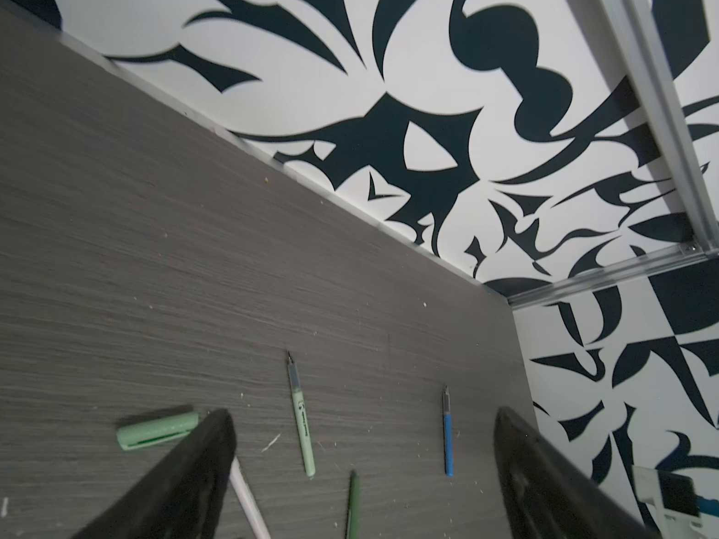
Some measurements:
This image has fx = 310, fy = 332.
fingertips → the pale green cap at [158, 427]:
25.2 cm
